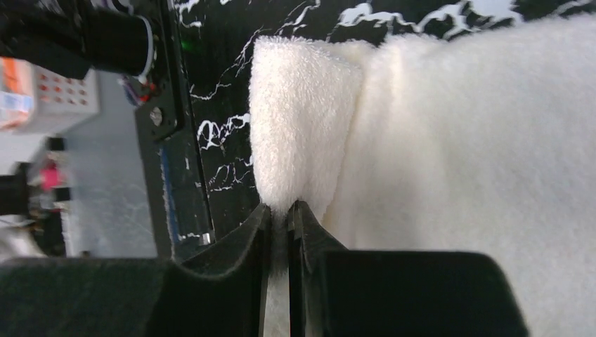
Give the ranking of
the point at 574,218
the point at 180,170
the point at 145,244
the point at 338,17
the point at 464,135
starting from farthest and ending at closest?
the point at 145,244 > the point at 180,170 > the point at 338,17 > the point at 464,135 > the point at 574,218

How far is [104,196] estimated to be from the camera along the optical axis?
19.67 inches

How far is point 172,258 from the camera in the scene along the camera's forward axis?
34.0 centimetres

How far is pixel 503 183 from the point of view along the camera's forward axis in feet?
0.409

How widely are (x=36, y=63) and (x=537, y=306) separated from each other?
37.7 centimetres

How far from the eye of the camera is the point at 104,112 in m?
0.477

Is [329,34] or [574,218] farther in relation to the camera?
[329,34]

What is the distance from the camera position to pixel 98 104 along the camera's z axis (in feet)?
1.595

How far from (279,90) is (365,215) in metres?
0.079

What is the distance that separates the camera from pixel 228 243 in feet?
0.296

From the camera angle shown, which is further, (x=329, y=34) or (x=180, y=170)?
(x=180, y=170)

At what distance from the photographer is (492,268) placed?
0.110 feet

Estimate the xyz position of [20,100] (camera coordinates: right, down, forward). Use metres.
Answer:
(-0.412, -0.105, 0.447)

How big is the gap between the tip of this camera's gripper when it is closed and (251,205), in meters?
0.106

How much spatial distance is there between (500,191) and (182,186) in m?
0.291

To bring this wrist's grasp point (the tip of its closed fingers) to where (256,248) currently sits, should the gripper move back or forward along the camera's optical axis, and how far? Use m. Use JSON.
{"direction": "back", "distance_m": 0.062}

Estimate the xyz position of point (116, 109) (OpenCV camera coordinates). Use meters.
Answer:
(-0.264, -0.091, 0.439)

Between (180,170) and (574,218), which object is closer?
(574,218)

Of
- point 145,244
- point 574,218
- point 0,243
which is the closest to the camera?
point 574,218

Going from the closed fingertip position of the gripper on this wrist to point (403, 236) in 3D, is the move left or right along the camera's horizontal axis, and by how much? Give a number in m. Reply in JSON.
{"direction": "right", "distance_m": 0.062}

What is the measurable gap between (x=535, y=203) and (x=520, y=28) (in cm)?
7.4

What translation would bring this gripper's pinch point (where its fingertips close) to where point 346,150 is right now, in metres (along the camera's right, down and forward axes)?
(0.034, -0.029, 0.016)

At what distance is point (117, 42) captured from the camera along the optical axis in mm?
291

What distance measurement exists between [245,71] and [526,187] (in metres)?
0.203

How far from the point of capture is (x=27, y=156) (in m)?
0.784

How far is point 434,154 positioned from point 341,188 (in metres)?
0.050

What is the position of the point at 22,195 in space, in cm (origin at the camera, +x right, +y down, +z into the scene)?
(-73.6, 6.4, 80.2)
